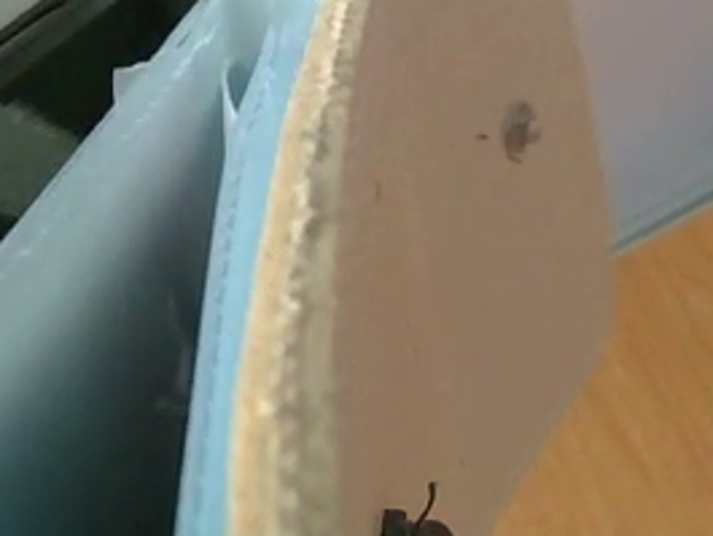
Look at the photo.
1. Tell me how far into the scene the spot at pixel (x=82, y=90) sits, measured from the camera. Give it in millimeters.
The spot at pixel (x=82, y=90) sits about 187 mm away.
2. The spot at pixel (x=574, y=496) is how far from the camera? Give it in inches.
The camera is 23.2 in from the spot at pixel (x=574, y=496).
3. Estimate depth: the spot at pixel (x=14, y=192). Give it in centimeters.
15.7 cm, roughly.
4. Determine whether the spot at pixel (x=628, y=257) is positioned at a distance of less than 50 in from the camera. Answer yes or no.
Yes.
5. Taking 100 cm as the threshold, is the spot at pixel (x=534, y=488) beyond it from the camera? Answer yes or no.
No.
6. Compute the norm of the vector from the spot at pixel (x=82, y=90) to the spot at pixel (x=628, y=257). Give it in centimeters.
About 55.3 cm, straight-line.
